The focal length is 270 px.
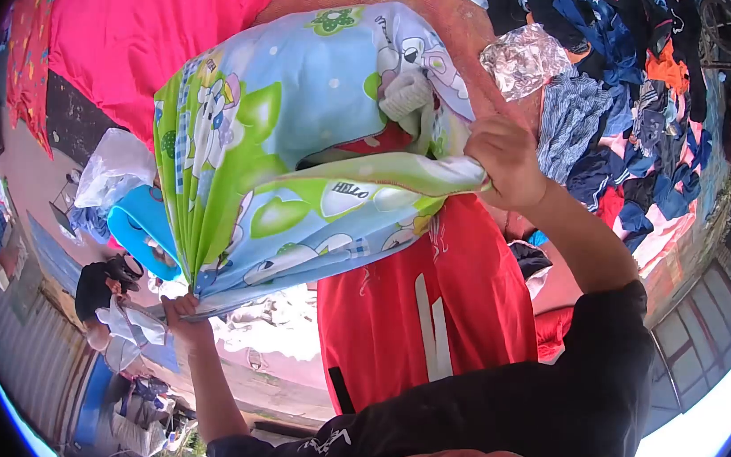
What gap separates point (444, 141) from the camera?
416 mm

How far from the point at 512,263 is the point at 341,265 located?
15.95 inches

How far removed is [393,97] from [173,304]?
0.54 m

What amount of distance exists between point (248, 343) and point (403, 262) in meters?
1.07

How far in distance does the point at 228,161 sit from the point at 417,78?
33.8 cm

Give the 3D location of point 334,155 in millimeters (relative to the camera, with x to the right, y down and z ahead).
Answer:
(-61, -142, 519)

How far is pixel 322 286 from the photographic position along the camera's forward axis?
2.835 feet

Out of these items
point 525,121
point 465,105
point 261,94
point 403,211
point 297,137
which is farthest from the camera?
point 525,121

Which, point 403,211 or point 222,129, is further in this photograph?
point 403,211

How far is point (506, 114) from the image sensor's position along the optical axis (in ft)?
2.57

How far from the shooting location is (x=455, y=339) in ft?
1.73

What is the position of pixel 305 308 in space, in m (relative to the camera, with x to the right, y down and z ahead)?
(-0.327, 0.436, 1.408)

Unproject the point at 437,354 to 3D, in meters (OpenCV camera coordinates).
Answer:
(0.153, 0.277, 0.537)

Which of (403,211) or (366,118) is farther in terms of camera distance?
(403,211)

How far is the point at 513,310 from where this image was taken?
1.696ft

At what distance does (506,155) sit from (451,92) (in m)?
0.16

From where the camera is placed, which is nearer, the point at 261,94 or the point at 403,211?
the point at 261,94

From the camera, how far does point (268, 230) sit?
1.500ft

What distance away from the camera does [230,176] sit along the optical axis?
0.42 m

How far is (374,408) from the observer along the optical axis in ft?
1.06

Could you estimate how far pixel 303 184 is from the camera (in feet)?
1.40

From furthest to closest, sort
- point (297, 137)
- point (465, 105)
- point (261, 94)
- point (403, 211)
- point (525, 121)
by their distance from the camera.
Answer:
point (525, 121) → point (403, 211) → point (297, 137) → point (261, 94) → point (465, 105)

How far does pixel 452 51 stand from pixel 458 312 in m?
0.73
